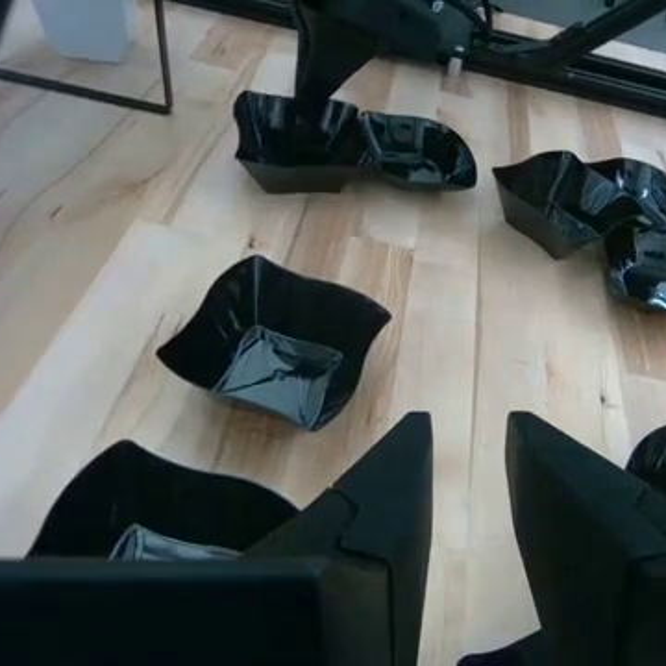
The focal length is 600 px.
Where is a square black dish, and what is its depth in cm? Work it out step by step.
Pixel: (276, 339)
Edge pixels: (203, 305), (359, 376)
Size in pixels = sqrt((359 - 203)^2 + (376 - 305)^2) = 171 px
Real size: about 8.5 cm
Distance = focal length * real size / size in pixels = 600 * 8.5 / 171 = 29.8 cm
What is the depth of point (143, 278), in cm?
34.3
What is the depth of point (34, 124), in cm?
41.9
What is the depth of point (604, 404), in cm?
34.6
